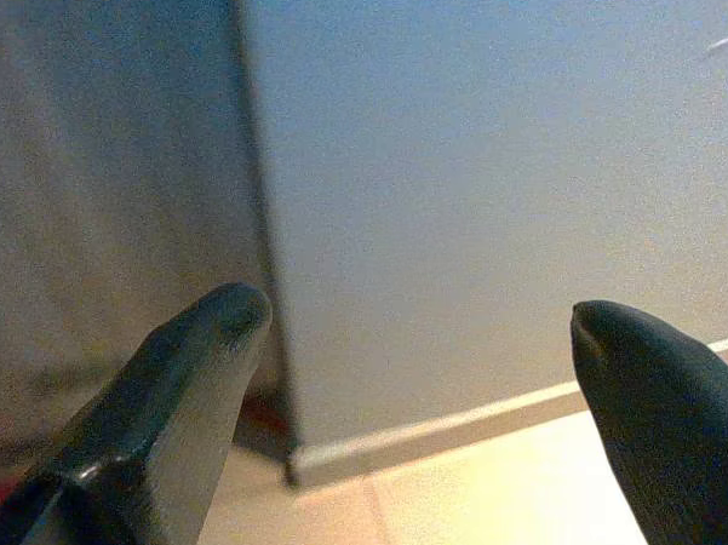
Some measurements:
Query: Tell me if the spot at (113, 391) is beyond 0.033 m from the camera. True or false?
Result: true
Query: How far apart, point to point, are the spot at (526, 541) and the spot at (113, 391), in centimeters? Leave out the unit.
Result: 87.4
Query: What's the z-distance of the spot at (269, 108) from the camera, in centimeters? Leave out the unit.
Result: 42.8
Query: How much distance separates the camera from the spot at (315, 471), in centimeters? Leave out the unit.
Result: 83.1
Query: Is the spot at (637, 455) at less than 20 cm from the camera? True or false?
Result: true
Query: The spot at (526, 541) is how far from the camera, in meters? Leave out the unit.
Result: 0.777
